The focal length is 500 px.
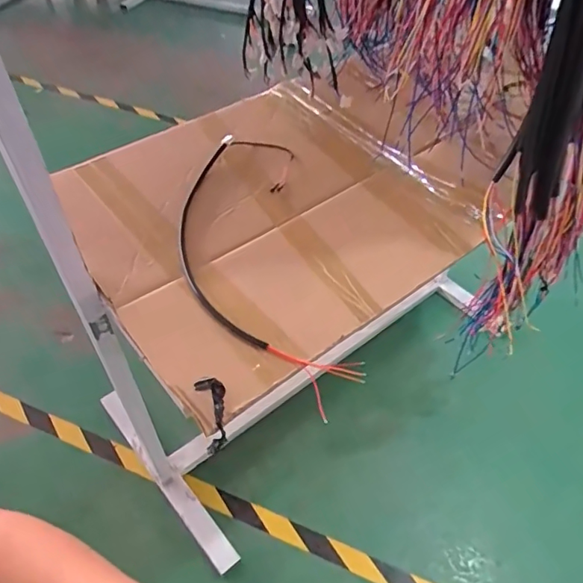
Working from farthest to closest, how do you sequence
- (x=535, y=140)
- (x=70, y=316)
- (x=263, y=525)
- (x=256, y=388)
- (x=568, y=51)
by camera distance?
1. (x=70, y=316)
2. (x=263, y=525)
3. (x=535, y=140)
4. (x=568, y=51)
5. (x=256, y=388)

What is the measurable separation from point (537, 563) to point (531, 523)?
0.07m

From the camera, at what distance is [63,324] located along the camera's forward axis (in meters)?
1.26

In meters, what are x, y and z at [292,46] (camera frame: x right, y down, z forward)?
(0.002, -0.388, 0.800)

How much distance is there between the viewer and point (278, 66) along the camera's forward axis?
0.76 meters

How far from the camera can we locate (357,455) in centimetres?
111.7

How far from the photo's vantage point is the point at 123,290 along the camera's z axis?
607 mm

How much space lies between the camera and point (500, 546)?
1.02 metres

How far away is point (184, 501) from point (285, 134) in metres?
0.74

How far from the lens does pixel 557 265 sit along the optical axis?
0.88m

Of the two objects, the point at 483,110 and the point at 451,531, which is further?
the point at 451,531

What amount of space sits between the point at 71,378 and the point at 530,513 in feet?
3.68

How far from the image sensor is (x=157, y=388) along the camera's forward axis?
1.00 metres

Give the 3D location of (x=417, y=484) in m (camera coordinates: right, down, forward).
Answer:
(0.278, 0.425, 1.093)

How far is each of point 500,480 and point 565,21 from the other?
0.89 metres

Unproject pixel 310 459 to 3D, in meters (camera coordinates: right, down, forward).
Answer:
(0.042, 0.373, 1.097)

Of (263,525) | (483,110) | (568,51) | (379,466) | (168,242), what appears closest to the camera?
(568,51)

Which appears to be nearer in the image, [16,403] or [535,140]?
[535,140]

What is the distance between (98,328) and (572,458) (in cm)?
98.9

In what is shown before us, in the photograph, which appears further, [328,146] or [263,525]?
[263,525]

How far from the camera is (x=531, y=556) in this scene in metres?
1.01

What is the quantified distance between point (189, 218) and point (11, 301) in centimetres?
85.5

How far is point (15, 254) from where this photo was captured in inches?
49.35
